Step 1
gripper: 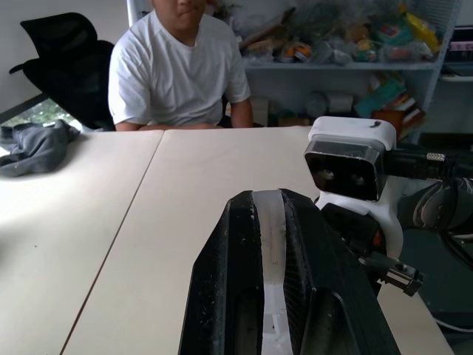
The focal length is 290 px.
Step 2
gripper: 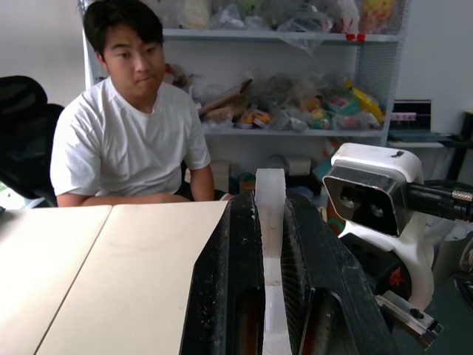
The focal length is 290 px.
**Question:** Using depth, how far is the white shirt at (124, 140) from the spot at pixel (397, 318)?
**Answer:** About 86.1cm, straight-line.

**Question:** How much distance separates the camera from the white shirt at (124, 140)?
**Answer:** Its depth is about 87.6cm.

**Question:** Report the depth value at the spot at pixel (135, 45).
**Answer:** I'd estimate 76.0cm.

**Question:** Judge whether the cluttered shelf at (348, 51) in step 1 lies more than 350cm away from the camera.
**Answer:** no

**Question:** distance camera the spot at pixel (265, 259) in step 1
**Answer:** That's 8.6cm.

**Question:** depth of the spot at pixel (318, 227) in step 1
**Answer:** The spot at pixel (318, 227) in step 1 sits about 7.5cm away.

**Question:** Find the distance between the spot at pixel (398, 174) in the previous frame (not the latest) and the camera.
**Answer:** That's 15.8cm.

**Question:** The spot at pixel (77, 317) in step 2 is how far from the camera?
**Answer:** It's about 35.8cm away.

